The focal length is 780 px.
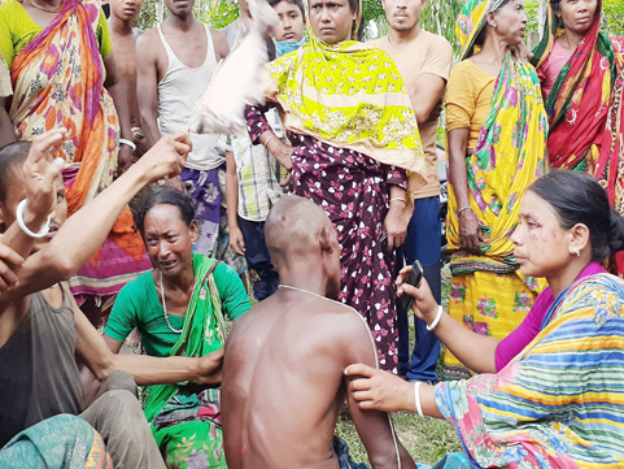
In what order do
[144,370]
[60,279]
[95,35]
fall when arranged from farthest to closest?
[95,35], [144,370], [60,279]

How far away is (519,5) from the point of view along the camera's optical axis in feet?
16.8

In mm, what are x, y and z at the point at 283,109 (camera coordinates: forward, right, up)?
(4506, -166, 721)

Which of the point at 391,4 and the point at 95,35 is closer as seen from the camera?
the point at 95,35

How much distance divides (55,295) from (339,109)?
201 centimetres

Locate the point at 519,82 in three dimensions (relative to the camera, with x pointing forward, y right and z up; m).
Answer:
(5.03, 1.31, 0.96)

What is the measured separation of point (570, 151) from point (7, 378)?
150 inches

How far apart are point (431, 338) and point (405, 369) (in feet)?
0.98

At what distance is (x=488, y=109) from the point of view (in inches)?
199

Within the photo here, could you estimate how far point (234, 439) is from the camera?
269 centimetres

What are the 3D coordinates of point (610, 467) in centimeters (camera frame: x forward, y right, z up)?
(265, 99, -77)

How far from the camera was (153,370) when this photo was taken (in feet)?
11.1

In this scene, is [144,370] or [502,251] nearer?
[144,370]

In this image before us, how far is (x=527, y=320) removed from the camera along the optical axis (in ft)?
10.3

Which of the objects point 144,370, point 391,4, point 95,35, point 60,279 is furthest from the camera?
point 391,4

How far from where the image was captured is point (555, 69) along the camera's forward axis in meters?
5.29

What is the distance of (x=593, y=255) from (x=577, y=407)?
0.57 m

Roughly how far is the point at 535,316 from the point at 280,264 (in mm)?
1047

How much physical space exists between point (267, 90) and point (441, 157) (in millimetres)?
4566

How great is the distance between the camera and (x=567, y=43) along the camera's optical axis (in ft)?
17.6

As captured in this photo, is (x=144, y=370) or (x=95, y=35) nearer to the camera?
(x=144, y=370)

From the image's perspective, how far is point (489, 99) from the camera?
5071 mm

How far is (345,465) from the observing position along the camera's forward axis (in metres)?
2.74
